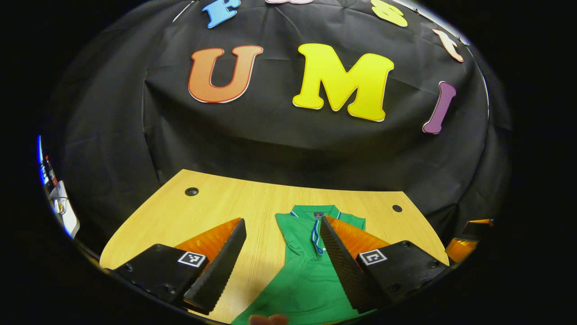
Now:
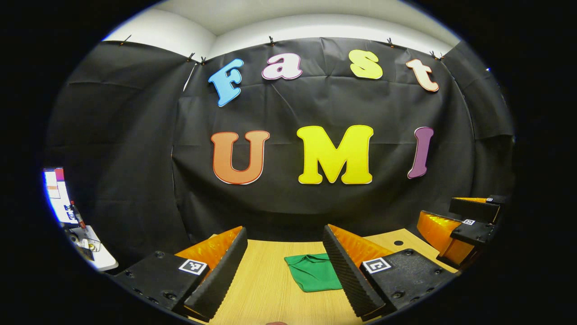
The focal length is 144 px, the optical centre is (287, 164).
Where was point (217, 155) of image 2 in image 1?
[196, 71]
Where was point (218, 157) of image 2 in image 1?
[196, 74]
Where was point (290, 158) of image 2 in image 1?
[286, 77]
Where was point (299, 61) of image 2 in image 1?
out of view
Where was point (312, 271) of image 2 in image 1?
[296, 226]
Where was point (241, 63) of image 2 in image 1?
out of view
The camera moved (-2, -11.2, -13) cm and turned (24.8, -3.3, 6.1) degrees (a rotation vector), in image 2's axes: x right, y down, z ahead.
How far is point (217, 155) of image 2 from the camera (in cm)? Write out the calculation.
Same point in image 1: (196, 71)
Lens distortion: too large to triangulate
Depth by eye ~ 64.5 cm
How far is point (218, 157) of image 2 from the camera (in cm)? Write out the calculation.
Same point in image 1: (196, 74)
Lens distortion: too large to triangulate
Depth by eye ~ 64.5 cm
